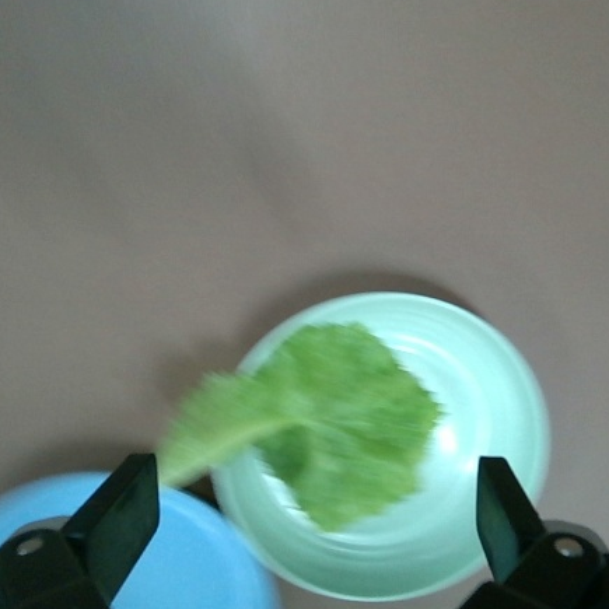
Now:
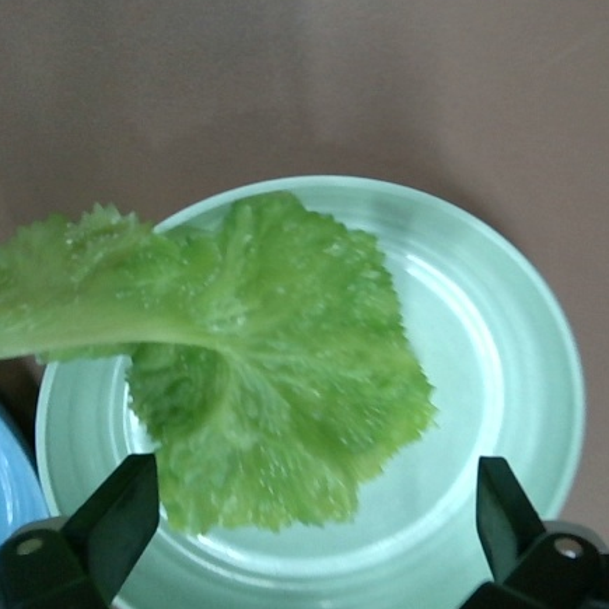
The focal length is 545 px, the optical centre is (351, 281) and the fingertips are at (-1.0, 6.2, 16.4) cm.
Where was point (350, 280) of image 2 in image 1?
[356, 352]
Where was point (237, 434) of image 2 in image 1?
[330, 464]
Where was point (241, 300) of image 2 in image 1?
[301, 390]
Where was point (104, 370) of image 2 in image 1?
[248, 460]
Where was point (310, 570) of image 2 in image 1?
[412, 532]
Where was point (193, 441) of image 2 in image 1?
[309, 478]
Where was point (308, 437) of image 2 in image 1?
[372, 450]
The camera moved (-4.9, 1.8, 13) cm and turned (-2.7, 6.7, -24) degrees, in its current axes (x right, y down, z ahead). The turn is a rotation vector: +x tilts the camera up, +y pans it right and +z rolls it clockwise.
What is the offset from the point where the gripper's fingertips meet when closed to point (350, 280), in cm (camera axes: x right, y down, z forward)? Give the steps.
Same point in image 1: (356, 352)
Lens distortion: small
Corrected for the turn = (356, 352) rotated by (2.7, -6.7, 24) degrees = (270, 310)
Disparity in x = 270 − 350 = -80 px
Pixels from centre = 270 − 351 = -81 px
Depth = (focal length × move right − pixels from centre × move ahead) / disparity = (545 × (-4.9) − (-81) × 13) / (-80) = (-2670.5 − (-1053)) / (-80) = -1617.5 / (-80) = 20.2 cm
Right of the camera = (x − centre x) × depth / focal length = (350 − 351) × 20.2 / 545 = 0.0 cm
Down from the camera = (y − centre y) × depth / focal length = (280 − 281) × 20.2 / 545 = 0.0 cm
Offset = (right, down, depth) − fingertips = (0.0, 0.0, 20.2) − (-1.0, 6.2, 16.4) = (1.0, -6.2, 3.8) cm
Between the fingers? no
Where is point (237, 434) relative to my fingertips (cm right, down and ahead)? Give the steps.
Same point in image 1: (330, 464)
Lens distortion: small
Corrected for the turn = (330, 464) rotated by (2.7, -6.7, 24) degrees = (200, 402)
Disparity in x = 200 − 237 = -37 px
Pixels from centre = 200 − 351 = -151 px
Depth = (focal length × move right − pixels from centre × move ahead) / disparity = (545 × (-4.9) − (-151) × 13) / (-37) = (-2670.5 − (-1963)) / (-37) = -707.5 / (-37) = 19.1 cm
Right of the camera = (x − centre x) × depth / focal length = (237 − 351) × 19.1 / 545 = -4.0 cm
Down from the camera = (y − centre y) × depth / focal length = (434 − 281) × 19.1 / 545 = 5.4 cm
Offset = (right, down, depth) − fingertips = (-4.0, 5.4, 19.1) − (-1.0, 6.2, 16.4) = (-3.0, -0.8, 2.7) cm
Between the fingers? no
